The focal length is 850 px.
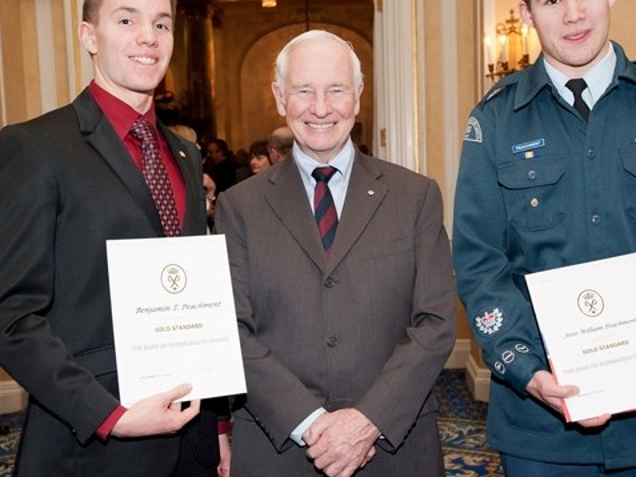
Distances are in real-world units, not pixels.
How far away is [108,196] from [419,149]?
14.6 feet

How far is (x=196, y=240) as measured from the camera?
1598mm

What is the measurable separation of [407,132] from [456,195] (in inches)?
162

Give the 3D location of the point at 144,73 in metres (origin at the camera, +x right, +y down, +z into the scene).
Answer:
(-0.35, -0.33, 1.69)

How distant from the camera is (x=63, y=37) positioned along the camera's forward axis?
576 cm

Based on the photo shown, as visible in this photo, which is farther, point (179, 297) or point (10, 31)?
point (10, 31)

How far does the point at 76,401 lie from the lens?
1.51 metres

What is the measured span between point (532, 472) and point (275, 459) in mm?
533

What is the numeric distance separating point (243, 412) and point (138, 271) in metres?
0.43

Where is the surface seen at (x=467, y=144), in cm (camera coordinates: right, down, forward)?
(33, -20, 186)

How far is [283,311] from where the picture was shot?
1.74 meters

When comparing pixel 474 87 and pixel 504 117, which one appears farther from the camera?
pixel 474 87

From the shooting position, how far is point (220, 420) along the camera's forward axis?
74.7 inches

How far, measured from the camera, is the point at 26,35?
576 cm

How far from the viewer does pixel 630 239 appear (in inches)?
67.0

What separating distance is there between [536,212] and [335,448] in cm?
63

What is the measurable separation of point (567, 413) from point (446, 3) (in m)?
4.68

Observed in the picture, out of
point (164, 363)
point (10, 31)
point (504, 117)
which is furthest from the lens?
point (10, 31)

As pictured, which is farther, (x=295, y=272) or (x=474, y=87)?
(x=474, y=87)

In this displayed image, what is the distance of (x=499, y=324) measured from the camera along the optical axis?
172 cm

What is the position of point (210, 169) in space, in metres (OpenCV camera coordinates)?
(-1.19, -0.75, 9.34)

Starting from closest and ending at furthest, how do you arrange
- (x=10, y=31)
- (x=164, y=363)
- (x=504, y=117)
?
(x=164, y=363) → (x=504, y=117) → (x=10, y=31)

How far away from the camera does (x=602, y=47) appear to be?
5.68ft
